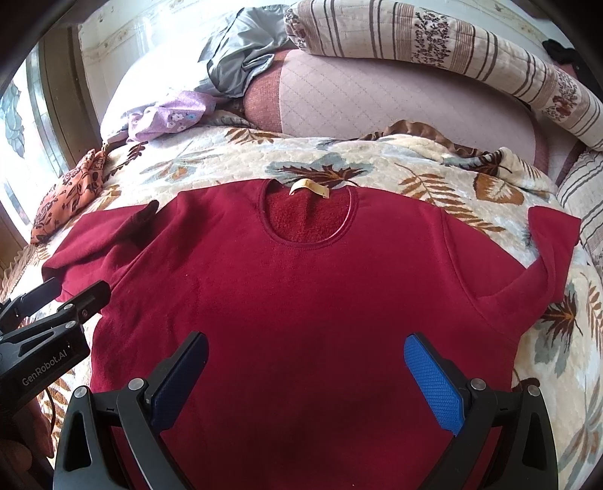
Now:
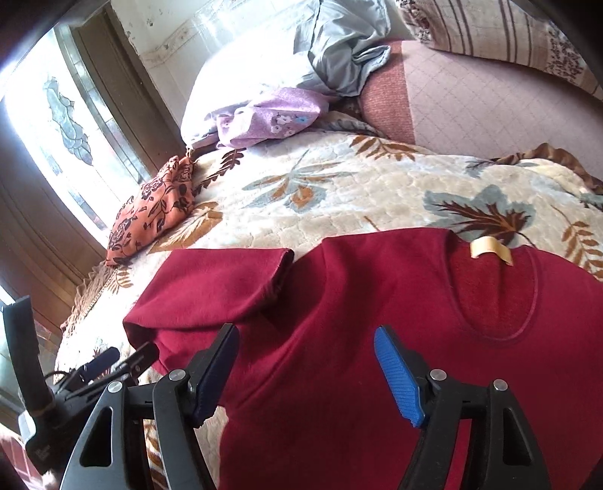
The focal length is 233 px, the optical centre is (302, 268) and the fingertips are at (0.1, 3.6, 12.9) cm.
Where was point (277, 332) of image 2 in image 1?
[137, 250]
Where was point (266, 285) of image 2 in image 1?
[132, 216]
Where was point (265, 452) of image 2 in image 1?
[119, 332]
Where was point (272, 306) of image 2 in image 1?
[136, 233]
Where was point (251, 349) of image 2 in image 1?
[118, 259]
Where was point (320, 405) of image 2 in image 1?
[157, 290]
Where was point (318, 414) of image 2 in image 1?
[155, 297]
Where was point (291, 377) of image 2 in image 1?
[139, 272]
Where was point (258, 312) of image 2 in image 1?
[127, 237]
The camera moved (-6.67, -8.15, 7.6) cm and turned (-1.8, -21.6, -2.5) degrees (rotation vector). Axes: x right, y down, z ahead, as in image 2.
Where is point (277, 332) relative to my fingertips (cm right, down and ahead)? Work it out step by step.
Same point in image 1: (137, 250)
Lens distortion: too large to triangulate
Depth by eye ≈ 17.7 cm
Right of the camera ≈ -2.0 cm
Down from the camera ≈ 5.0 cm
Offset = (right, down, depth) − fingertips = (-2.0, 5.0, 17.7) − (0.1, 3.6, 12.9) = (-2.1, 1.4, 4.8) cm
If I closed now, would that point be between the fingertips? no
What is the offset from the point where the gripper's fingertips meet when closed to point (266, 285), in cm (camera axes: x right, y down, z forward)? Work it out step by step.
Same point in image 1: (132, 216)
Lens distortion: too large to triangulate
Depth by eye ≈ 17.0 cm
Right of the camera = (x − centre x) × depth ÷ focal length = (266 − 302) × 17.0 ÷ 233 = -2.6 cm
Down from the camera = (y − centre y) × depth ÷ focal length = (285 − 268) × 17.0 ÷ 233 = 1.2 cm
Offset = (right, down, depth) − fingertips = (-2.6, 1.2, 17.0) − (0.1, 3.6, 12.9) = (-2.7, -2.4, 4.1) cm
If I closed now, would that point be between the fingertips? no
